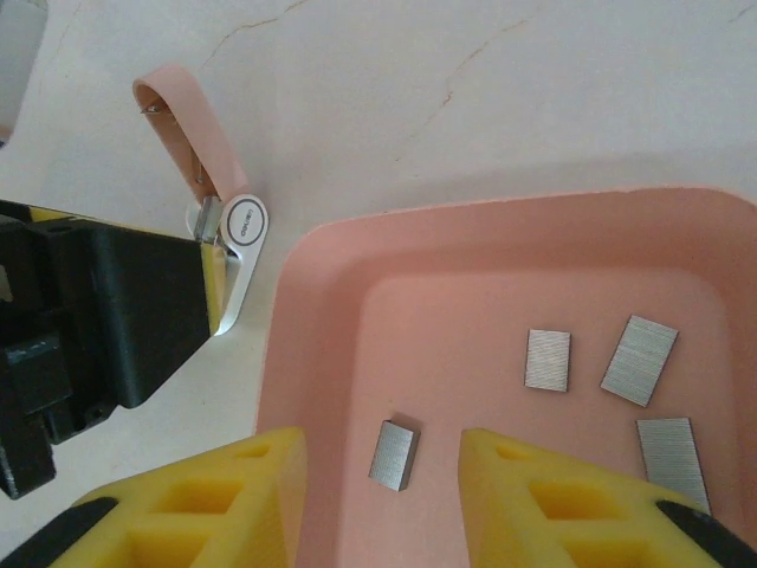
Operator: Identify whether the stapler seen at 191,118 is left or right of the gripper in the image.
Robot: left
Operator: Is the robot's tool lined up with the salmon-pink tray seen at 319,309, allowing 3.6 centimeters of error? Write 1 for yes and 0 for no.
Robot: 1
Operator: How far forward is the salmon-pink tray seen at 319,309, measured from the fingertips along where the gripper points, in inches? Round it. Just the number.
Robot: 3
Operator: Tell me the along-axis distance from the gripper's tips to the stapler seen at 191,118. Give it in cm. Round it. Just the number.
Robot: 12
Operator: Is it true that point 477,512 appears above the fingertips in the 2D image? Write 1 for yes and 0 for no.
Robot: 0
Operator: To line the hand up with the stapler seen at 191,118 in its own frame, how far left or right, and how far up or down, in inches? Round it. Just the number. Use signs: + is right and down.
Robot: [-3, -2]
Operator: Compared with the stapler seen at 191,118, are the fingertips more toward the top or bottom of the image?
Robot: bottom
